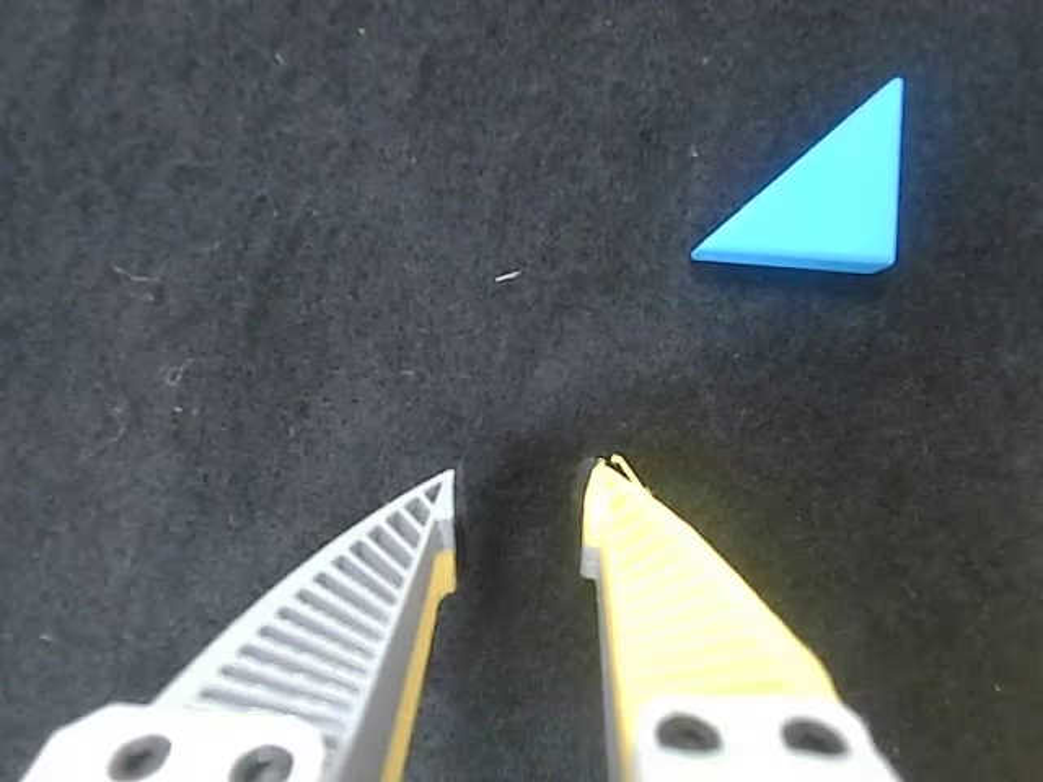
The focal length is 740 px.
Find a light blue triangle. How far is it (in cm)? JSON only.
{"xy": [823, 196], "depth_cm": 12.7}
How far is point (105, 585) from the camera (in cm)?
13.2
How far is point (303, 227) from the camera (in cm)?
13.3
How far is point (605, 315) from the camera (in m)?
0.135
